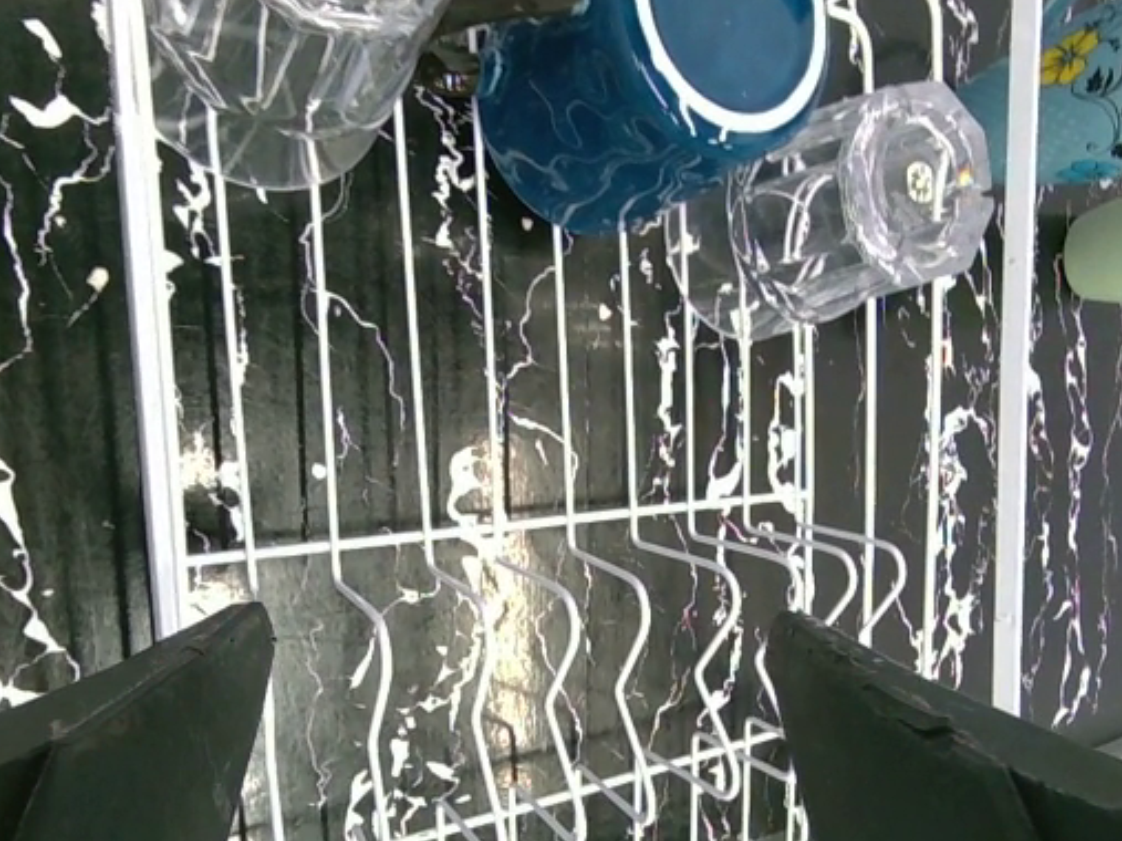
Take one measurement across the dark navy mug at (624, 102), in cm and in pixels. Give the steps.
True span ≈ 11.1 cm
Endpoints: (479, 102), (815, 102)
Span in pixels = 815 − 479 = 336 px
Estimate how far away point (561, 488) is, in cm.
35.3
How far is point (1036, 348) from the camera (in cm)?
52.9
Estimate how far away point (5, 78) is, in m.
0.242
